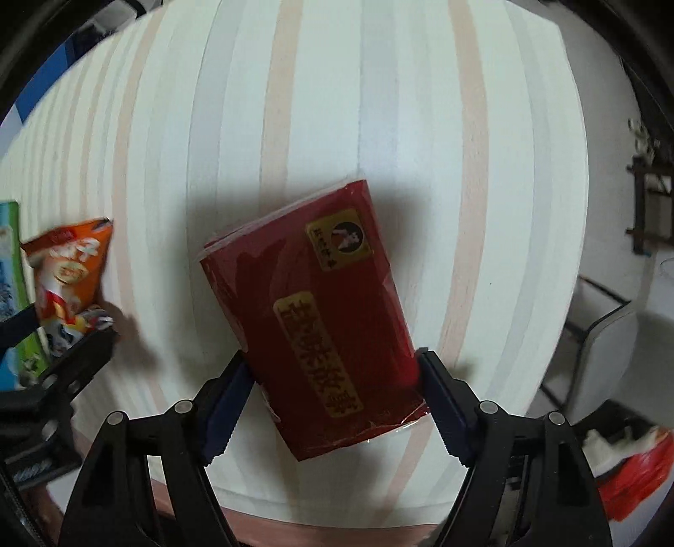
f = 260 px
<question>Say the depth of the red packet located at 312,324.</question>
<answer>8.1 cm from the camera.</answer>
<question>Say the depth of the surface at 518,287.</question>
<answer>8.8 cm from the camera.</answer>
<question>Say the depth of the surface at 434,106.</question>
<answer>6.8 cm from the camera.</answer>
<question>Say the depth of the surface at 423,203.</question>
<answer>8.1 cm from the camera.</answer>
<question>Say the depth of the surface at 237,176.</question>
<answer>8.0 cm from the camera.</answer>
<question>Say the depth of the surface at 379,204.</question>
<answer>8.2 cm from the camera.</answer>
